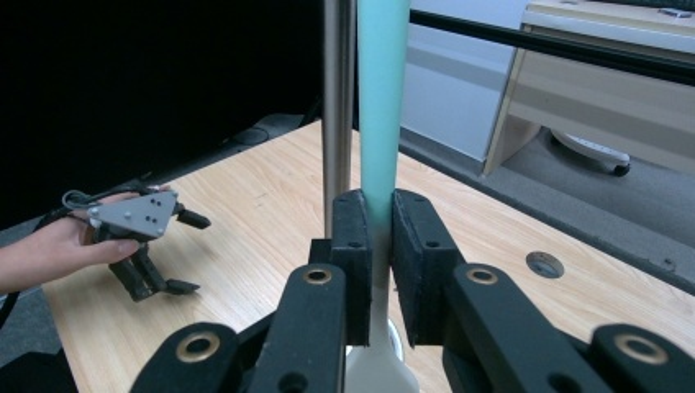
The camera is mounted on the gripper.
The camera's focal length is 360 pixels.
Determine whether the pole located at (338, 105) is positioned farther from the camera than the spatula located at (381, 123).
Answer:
Yes
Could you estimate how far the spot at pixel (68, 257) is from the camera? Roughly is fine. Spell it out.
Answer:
Thirty-six centimetres
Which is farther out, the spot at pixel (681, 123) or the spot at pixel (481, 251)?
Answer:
The spot at pixel (681, 123)
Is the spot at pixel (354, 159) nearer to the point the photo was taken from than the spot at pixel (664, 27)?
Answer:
Yes
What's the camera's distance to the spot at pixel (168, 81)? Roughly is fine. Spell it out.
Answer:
One hundred fifty centimetres
